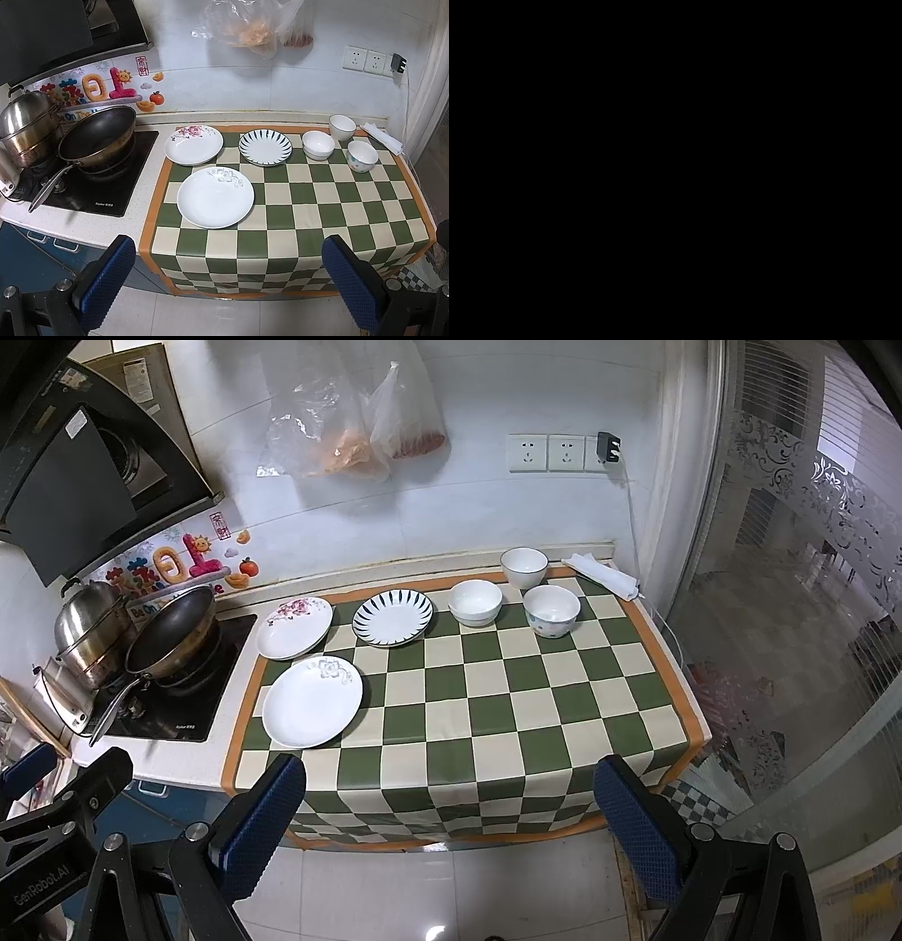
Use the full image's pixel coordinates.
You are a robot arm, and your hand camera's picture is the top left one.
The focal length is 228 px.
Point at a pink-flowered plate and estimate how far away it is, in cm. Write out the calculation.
Position in the image: (194, 144)
Edges: (165, 145), (222, 145)
Span in pixels = 222 - 165 = 57 px
Real span ≈ 20.7 cm
Depth = focal length * real span / span in pixels = 228 * 20.7 / 57 = 82.8 cm
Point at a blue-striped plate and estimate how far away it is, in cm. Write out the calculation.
Position in the image: (265, 147)
Edges: (238, 148), (292, 148)
Span in pixels = 292 - 238 = 54 px
Real span ≈ 18.3 cm
Depth = focal length * real span / span in pixels = 228 * 18.3 / 54 = 77.3 cm
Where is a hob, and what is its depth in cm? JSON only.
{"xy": [108, 192], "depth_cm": 67.4}
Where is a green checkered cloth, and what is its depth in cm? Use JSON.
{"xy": [319, 214], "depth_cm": 58.3}
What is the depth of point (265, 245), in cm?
53.5
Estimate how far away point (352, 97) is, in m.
0.782
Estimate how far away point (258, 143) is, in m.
0.795
